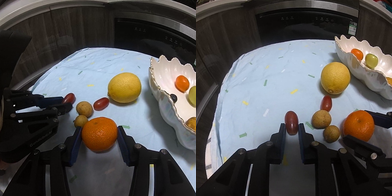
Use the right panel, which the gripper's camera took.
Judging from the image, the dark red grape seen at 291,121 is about thirty-four millimetres long.
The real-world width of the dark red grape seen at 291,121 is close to eighteen millimetres.
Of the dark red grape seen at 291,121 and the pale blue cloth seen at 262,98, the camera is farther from the pale blue cloth.
